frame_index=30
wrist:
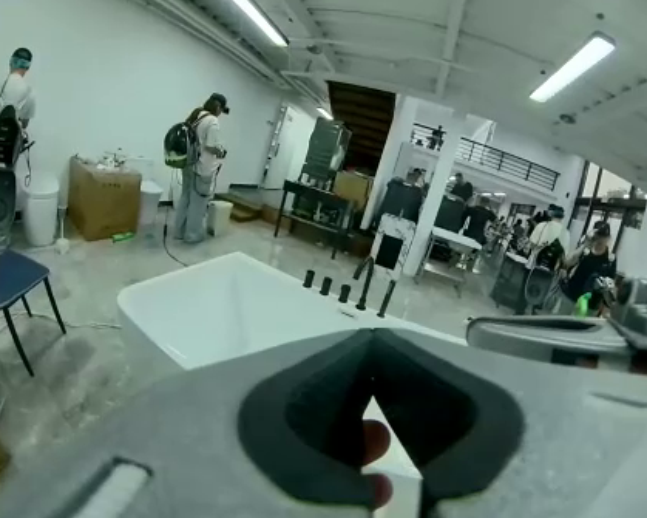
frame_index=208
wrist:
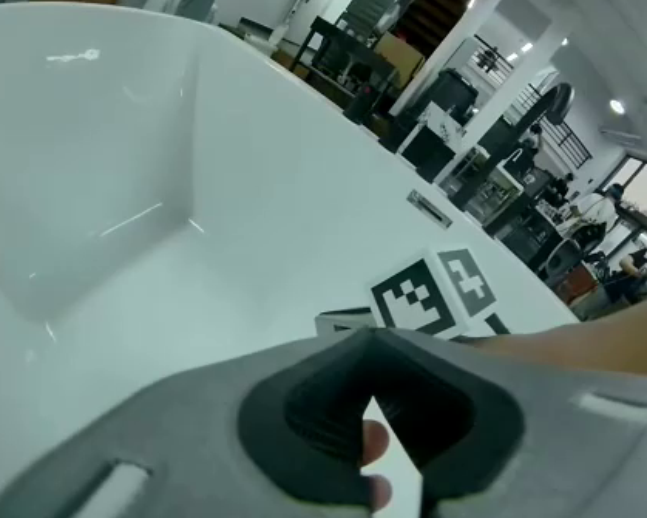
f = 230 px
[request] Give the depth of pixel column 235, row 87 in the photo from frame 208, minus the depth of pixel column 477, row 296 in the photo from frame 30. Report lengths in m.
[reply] -2.71 m
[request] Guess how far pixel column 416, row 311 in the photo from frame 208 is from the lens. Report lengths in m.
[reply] 0.15 m
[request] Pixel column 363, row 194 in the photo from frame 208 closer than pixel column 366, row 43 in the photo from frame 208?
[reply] Yes
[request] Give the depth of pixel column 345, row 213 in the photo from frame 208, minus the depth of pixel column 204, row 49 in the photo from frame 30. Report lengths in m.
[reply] -2.00 m
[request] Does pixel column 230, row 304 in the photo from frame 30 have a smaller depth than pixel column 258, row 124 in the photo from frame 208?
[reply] No
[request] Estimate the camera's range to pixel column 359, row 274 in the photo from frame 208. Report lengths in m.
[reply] 0.56 m
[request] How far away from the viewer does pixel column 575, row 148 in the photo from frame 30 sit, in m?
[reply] 2.01 m
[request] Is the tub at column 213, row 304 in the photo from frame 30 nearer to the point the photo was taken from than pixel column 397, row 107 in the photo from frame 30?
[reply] Yes
